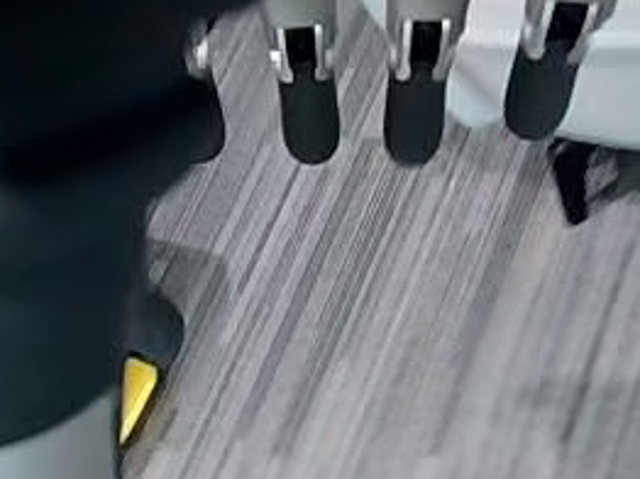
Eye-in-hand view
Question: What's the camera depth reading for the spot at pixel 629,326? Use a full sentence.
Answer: The spot at pixel 629,326 is at a depth of 0.72 meters.

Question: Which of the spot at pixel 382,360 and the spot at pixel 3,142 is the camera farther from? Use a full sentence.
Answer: In this photo, of the spot at pixel 382,360 and the spot at pixel 3,142, the more distant one is the spot at pixel 382,360.

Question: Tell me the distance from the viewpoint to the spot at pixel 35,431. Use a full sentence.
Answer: The spot at pixel 35,431 has a depth from the camera of 0.06 meters.

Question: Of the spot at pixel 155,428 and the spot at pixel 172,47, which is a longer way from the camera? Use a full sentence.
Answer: Looking at the spot at pixel 155,428 and the spot at pixel 172,47, the one further back is the spot at pixel 155,428.

